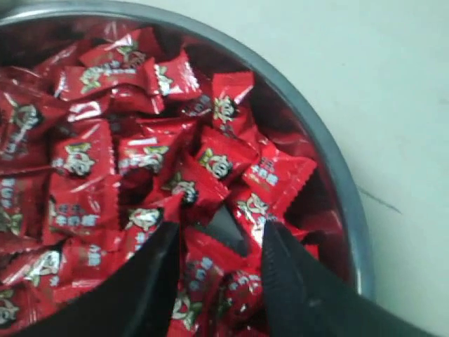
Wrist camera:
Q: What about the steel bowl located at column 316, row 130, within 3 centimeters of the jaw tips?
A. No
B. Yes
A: A.
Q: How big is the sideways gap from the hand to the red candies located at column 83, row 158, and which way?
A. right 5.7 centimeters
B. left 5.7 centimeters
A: B.
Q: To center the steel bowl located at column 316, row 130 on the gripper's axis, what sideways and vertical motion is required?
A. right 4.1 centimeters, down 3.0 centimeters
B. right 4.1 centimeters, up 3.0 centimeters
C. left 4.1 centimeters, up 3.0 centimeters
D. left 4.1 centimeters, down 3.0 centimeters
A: B.
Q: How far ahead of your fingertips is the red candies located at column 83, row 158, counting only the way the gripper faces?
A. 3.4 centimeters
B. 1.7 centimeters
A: A.
